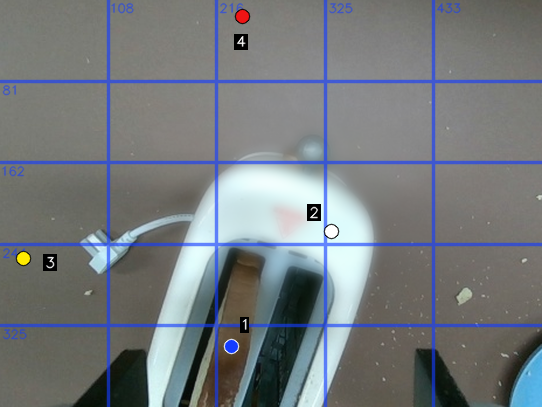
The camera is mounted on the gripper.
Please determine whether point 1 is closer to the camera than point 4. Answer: yes
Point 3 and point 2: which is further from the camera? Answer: point 3
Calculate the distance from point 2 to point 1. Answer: 9.9 cm
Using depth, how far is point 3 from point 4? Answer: 32.2 cm
